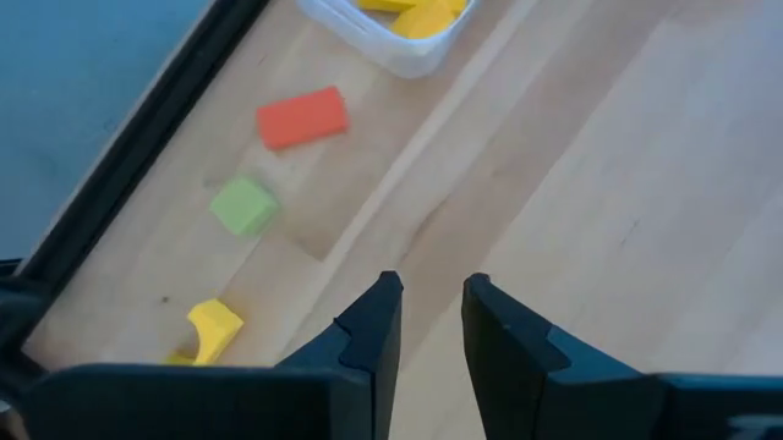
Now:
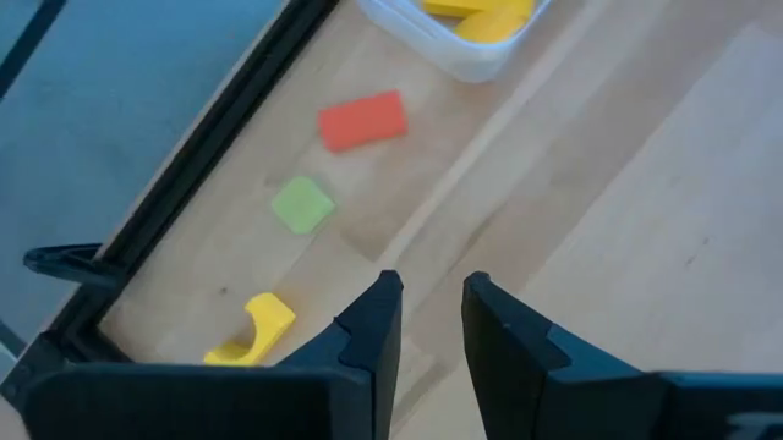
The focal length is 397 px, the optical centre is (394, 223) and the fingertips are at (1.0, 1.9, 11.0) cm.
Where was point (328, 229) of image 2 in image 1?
[273, 230]
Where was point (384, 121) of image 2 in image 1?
[325, 118]
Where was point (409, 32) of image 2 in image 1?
[345, 28]
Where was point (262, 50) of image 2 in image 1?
[193, 46]
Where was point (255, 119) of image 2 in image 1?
[189, 118]
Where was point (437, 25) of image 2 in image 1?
[371, 21]
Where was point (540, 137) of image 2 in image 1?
[479, 131]
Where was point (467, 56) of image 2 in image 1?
[404, 52]
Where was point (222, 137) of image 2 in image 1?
[155, 137]
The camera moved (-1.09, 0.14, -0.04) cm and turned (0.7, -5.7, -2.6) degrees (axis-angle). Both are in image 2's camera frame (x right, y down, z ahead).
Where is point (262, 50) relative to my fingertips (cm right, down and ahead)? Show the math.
In image 1: (193, 46)
Lens distortion: small, but the shift is too small to rely on once the turn is undone
Depth ~ 29.0 cm
Right of the camera ~ -9.7 cm
Down from the camera ~ -12.8 cm
From the fingertips = (right, down, depth) - fingertips = (-9.7, -12.8, 29.0) - (1.0, 1.9, 11.0) = (-10.7, -14.7, 18.0) cm
Between the fingers? no
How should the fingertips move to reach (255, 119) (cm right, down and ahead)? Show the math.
In image 1: (189, 118)
Lens distortion: small, but the shift is too small to rely on once the turn is undone
Depth ~ 31.1 cm
Right of the camera ~ -11.0 cm
Down from the camera ~ -8.3 cm
From the fingertips = (right, down, depth) - fingertips = (-11.0, -8.3, 31.1) - (1.0, 1.9, 11.0) = (-12.0, -10.2, 20.1) cm
Between the fingers? no
